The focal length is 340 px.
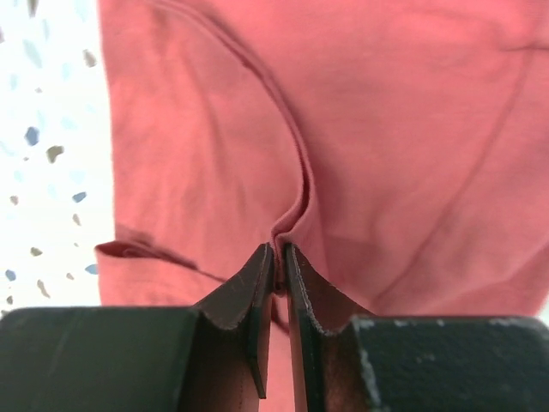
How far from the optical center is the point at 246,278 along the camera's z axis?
10.4 cm

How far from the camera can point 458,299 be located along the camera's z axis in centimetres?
14.5

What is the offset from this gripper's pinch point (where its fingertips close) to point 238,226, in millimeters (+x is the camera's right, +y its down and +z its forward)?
(-22, -10, 36)

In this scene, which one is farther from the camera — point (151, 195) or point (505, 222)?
point (151, 195)

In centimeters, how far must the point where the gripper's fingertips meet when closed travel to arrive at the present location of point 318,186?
3.5

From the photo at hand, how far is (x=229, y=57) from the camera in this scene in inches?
5.94

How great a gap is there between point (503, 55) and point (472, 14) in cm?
1.8

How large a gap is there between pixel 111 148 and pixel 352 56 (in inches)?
5.86

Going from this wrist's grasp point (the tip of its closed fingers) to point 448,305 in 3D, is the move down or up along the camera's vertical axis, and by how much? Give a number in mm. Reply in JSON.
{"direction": "down", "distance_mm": 23}

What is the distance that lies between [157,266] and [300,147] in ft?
0.40

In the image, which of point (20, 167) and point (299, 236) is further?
point (20, 167)

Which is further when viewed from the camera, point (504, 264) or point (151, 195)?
point (151, 195)

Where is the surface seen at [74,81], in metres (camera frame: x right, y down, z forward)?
(-0.128, -0.080, 0.205)

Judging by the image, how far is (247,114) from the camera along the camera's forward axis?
0.516ft

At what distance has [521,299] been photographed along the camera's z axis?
0.453ft

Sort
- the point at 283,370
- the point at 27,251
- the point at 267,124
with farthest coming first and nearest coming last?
the point at 27,251 → the point at 283,370 → the point at 267,124

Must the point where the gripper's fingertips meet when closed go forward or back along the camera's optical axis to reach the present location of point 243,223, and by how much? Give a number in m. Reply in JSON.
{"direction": "forward", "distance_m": 0.033}

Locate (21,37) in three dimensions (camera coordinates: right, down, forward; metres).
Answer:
(-0.163, -0.109, 0.209)

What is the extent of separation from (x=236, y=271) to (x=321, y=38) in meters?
0.10

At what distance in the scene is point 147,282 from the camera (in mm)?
211

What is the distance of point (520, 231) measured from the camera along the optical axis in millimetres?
126

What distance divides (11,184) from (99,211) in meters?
0.09

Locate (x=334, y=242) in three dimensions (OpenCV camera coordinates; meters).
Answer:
(0.025, 0.015, 0.161)

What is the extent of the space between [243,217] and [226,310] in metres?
0.10

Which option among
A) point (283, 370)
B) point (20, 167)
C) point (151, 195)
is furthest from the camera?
point (20, 167)

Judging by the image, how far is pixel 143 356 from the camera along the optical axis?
36 mm

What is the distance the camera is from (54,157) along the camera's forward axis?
0.23 metres
